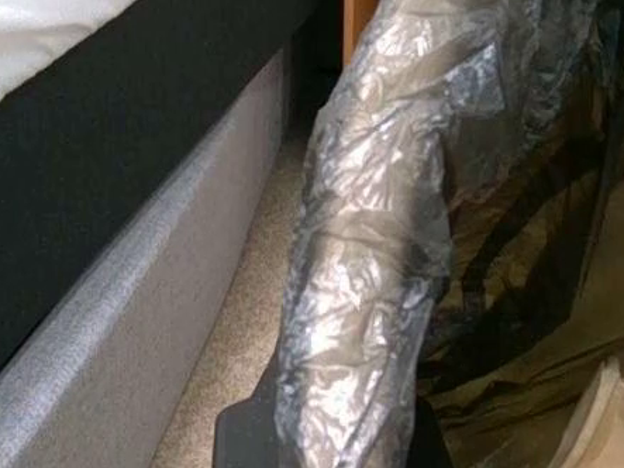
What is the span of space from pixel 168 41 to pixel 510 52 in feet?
1.566

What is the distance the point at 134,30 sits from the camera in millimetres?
524

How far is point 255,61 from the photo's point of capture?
0.781 m

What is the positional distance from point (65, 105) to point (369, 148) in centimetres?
38.2

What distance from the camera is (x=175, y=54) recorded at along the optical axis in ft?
1.947

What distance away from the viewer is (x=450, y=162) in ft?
0.420

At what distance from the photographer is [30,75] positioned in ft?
1.363

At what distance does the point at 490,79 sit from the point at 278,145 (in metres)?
0.918

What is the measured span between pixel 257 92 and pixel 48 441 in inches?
19.28

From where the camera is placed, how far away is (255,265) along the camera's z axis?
86.6cm

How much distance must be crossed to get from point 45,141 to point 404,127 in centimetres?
37.2

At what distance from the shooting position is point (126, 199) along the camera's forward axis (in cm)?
54.8

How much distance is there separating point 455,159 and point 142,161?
46.9 centimetres

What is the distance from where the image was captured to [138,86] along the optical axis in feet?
1.779

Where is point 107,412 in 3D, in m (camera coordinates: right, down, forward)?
(-0.157, 0.102, 0.508)

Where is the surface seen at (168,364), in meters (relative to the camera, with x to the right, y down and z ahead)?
(-0.135, 0.092, 0.628)

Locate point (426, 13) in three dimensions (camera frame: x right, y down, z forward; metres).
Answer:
(0.021, -0.030, 0.133)

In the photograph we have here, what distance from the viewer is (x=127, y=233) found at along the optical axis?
22.09 inches
